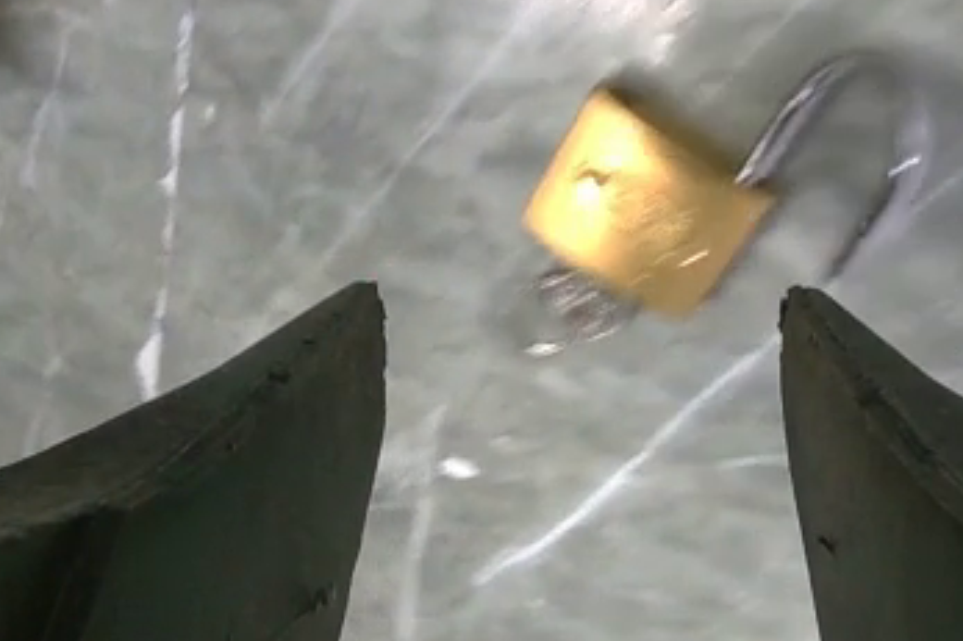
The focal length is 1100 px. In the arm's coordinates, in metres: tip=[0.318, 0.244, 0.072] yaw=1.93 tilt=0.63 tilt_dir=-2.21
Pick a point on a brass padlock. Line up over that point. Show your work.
Brass padlock: at (645, 217)
Going straight down, the gripper lands at: (697, 184)
Gap right in the image ~ -0.009 m
Gap up in the image ~ -0.007 m
Image right, in the arm's axes = (cos(yaw), sin(yaw)) = (cos(1.93), sin(1.93)) = (-0.352, 0.936)
Image up, in the arm's axes = (-sin(yaw), cos(yaw)) = (-0.936, -0.352)
Move = gap right * image right + gap up * image up = -0.009 * (-0.352, 0.936) + (-0.007) * (-0.936, -0.352) = (0.010, -0.006) m
Target = tip + move = (0.318, 0.244) + (0.010, -0.006) = (0.328, 0.238) m
Length of the move = sqrt(0.010**2 + (-0.006)**2) = 0.012 m
Lined up before the move (within 0.02 m)? 0.012 < 0.02, so yes
